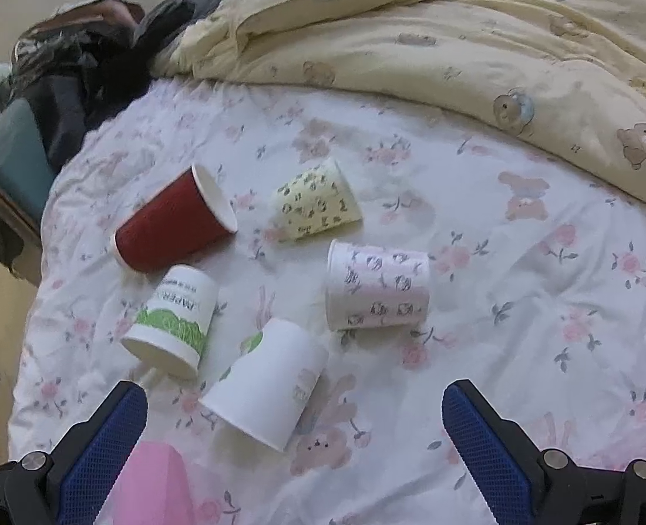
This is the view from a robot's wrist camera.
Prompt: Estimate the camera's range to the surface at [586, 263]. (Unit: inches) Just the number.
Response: 9.6

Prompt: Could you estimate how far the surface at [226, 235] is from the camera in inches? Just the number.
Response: 14.9

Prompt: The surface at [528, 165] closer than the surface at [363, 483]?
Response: no

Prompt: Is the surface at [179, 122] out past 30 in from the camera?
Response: no

